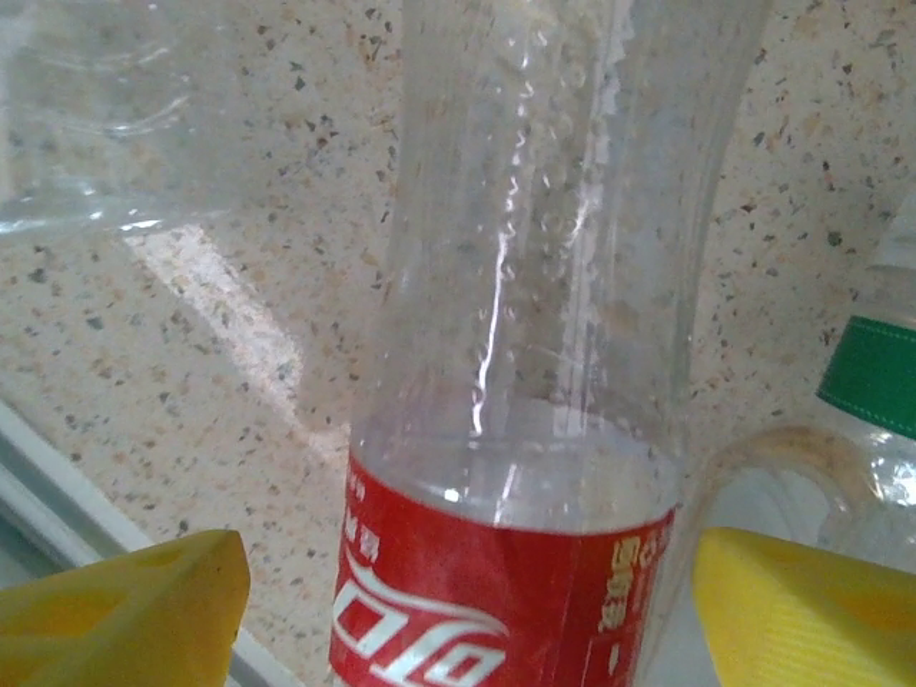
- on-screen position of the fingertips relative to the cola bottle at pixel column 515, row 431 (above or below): below
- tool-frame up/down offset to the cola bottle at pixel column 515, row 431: up: 21 millimetres
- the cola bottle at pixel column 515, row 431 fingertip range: 23 millimetres
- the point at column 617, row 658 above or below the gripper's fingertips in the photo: below
